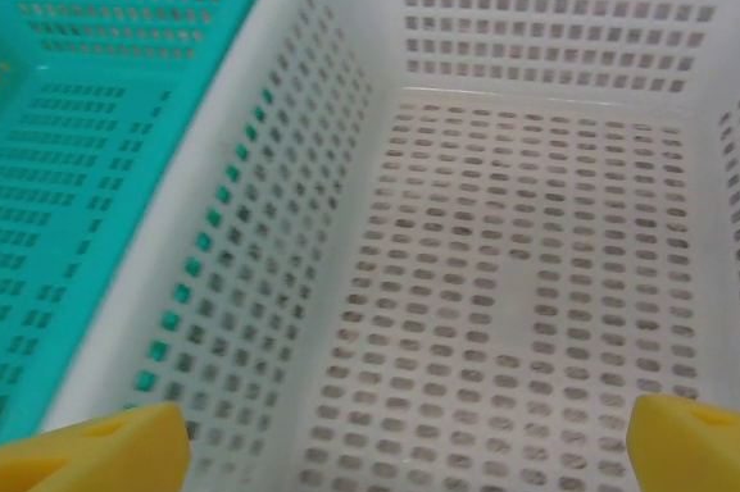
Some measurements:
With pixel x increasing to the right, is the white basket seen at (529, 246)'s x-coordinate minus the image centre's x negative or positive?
positive
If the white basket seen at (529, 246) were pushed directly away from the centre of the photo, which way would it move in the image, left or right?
right
